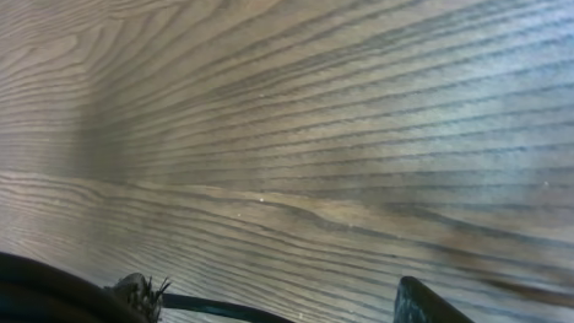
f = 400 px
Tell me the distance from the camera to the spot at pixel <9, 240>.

Around 41.3 cm.

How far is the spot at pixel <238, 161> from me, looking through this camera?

Around 23.4 cm.

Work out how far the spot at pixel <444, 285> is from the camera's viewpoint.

Around 17.2 cm.

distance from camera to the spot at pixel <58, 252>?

Around 35.5 cm.

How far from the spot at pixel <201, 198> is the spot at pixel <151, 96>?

Around 8.5 cm.

